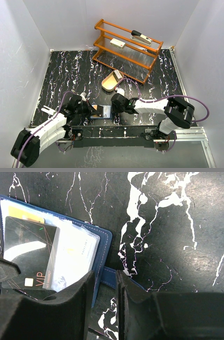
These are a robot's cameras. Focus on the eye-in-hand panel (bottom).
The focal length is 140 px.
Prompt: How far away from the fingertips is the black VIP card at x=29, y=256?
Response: The black VIP card at x=29, y=256 is 9.3 cm away.

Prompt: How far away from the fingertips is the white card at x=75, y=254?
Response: The white card at x=75, y=254 is 4.2 cm away.

